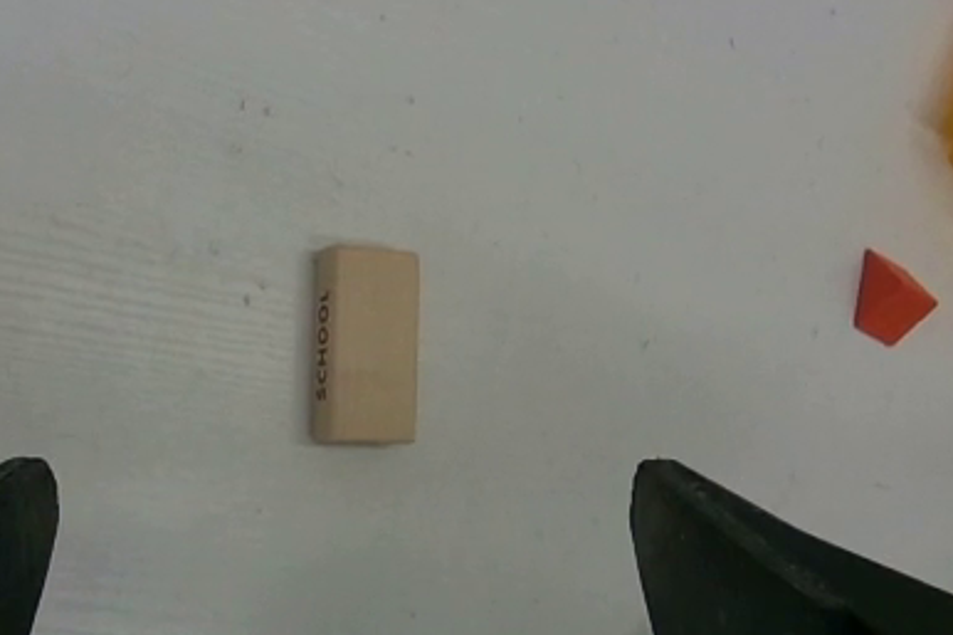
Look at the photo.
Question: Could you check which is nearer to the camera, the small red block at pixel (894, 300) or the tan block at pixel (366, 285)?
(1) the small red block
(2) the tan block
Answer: (2) the tan block

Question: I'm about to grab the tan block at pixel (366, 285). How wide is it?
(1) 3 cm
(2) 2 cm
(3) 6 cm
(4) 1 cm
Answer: (1) 3 cm

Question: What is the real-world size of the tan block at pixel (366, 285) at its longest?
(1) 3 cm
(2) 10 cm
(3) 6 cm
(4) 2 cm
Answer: (3) 6 cm

